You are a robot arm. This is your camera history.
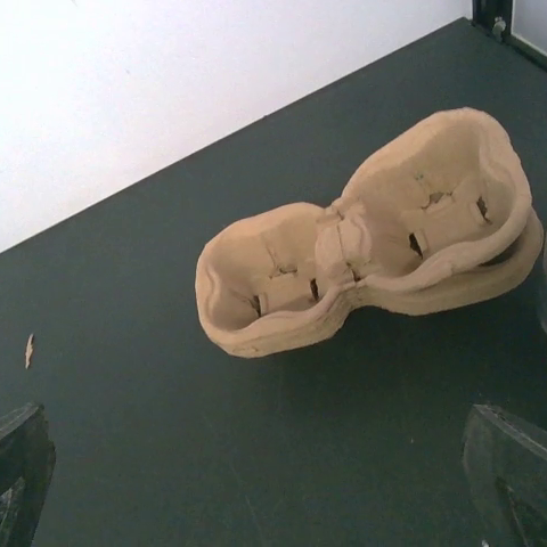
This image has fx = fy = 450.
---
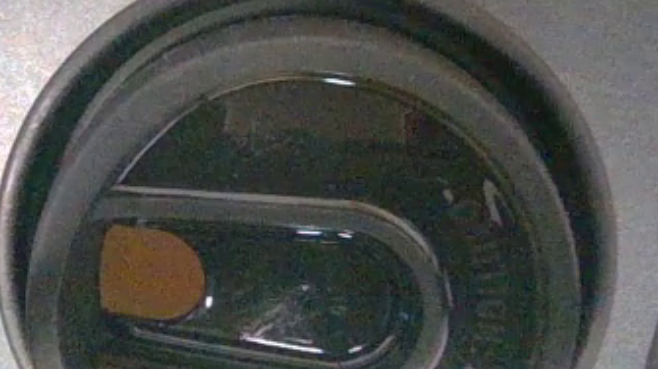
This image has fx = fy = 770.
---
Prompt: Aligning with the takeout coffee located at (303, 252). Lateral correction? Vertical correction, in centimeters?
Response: left: 0.1 centimetres, then up: 0.8 centimetres

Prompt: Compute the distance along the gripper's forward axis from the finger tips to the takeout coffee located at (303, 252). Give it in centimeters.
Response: 0.8 centimetres

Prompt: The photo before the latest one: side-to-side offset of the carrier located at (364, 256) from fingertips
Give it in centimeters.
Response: right: 6.7 centimetres

